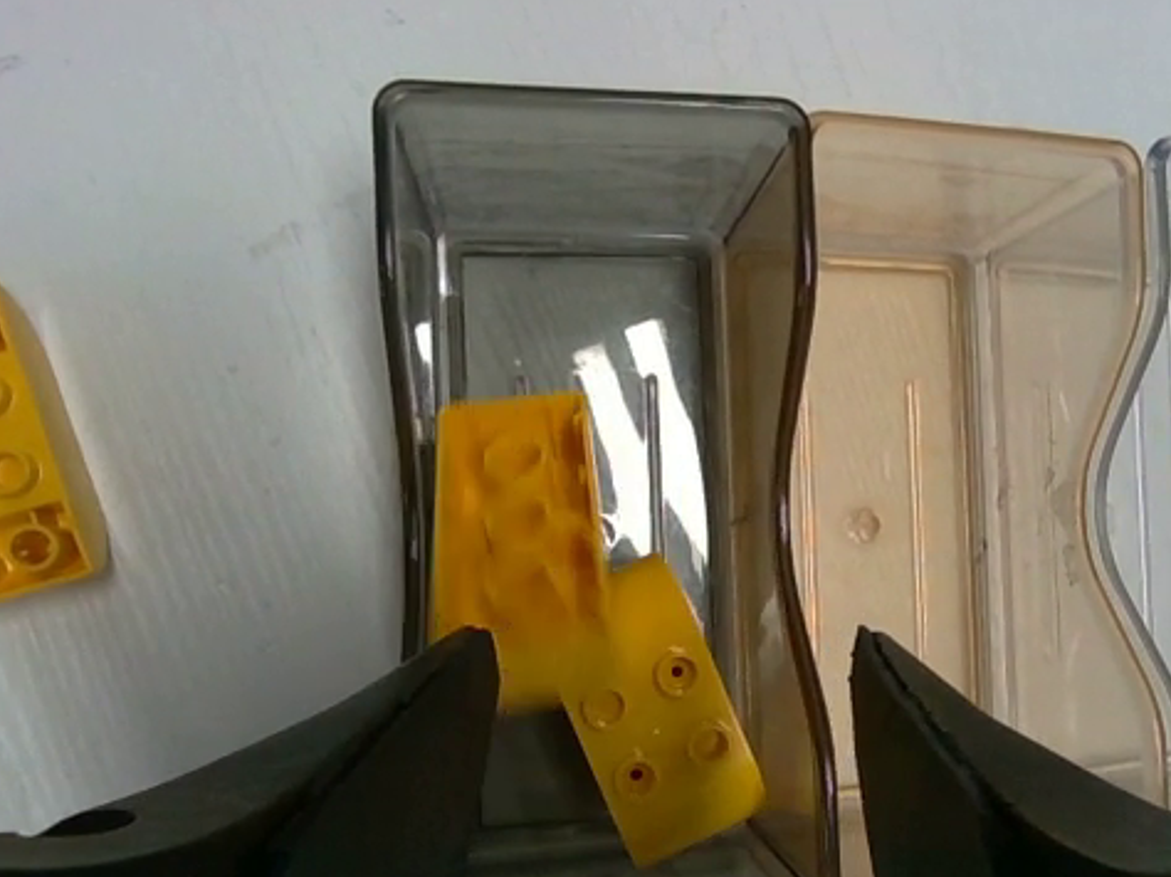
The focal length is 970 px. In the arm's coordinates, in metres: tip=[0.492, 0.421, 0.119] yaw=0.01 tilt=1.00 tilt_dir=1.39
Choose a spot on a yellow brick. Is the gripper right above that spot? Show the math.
Yellow brick: at (11, 520)
Going straight down, the gripper lands at: (610, 648)
Gap right in the picture: about -0.117 m
Gap up in the picture: about 0.024 m
Picture right, in the arm's axes = (cos(yaw), sin(yaw)) = (cos(0.01), sin(0.01)) = (1.000, 0.010)
Picture up, in the arm's axes = (-sin(yaw), cos(yaw)) = (-0.010, 1.000)
Move = gap right * picture right + gap up * picture up = -0.117 * (1.000, 0.010) + 0.024 * (-0.010, 1.000) = (-0.117, 0.023) m
Target = tip + move = (0.492, 0.421) + (-0.117, 0.023) = (0.375, 0.444) m
Distance to move = sqrt((-0.117)^2 + 0.023^2) = 0.119 m
Lined up (within 0.02 m)? 0.119 >= 0.02, so no
